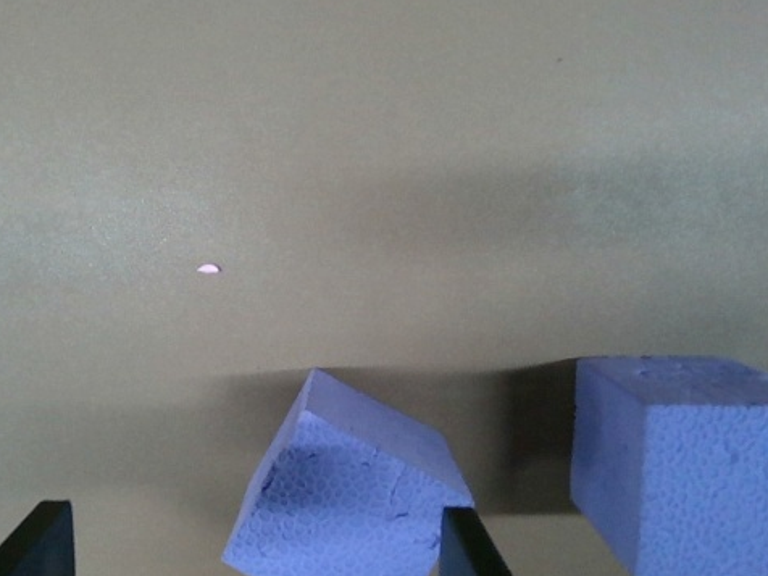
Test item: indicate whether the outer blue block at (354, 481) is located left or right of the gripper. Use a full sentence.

From the hand's current position, the outer blue block at (354, 481) is to the right.

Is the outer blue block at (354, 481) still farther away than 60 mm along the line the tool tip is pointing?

No

